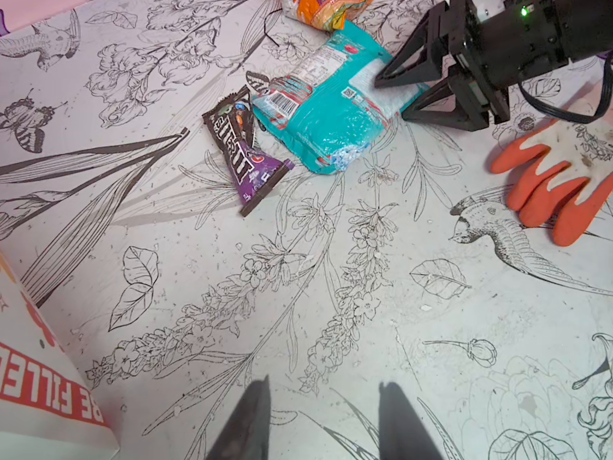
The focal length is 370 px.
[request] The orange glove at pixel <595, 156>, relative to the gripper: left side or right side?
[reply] right
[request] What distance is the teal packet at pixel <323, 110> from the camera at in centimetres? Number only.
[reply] 37.4
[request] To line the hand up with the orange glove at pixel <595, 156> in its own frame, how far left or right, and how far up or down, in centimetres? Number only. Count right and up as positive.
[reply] 26.5, -4.6
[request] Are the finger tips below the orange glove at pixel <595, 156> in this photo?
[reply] yes
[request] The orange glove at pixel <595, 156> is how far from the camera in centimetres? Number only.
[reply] 36.3
